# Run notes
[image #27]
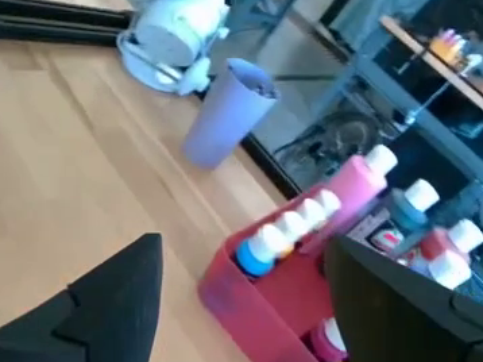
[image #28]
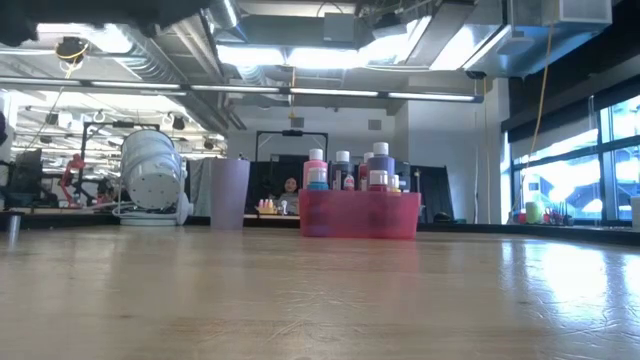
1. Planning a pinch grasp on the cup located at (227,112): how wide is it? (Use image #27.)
0.067 meters.
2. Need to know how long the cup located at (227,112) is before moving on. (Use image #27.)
0.146 meters.
